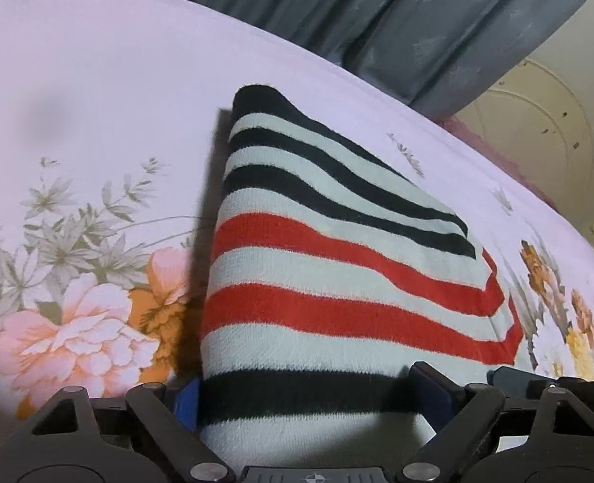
Prompt: What's the distance to the floral bedsheet at (72, 115) from the camera position?
A: 18 centimetres
B: 38 centimetres
Response: A: 18 centimetres

Prompt: camera to the small knitted garment at (316, 260) distance pls
A: 31 centimetres
B: 61 centimetres
C: 121 centimetres
D: 16 centimetres
Response: D: 16 centimetres

Prompt: Tell me how far into the scene the spot at (403, 6) sits, measured from the camera.
A: 296 centimetres
B: 110 centimetres
C: 181 centimetres
D: 486 centimetres
Response: B: 110 centimetres

Prompt: From the camera, how far is the spot at (317, 41)?
A: 129 centimetres
B: 75 centimetres
Response: A: 129 centimetres

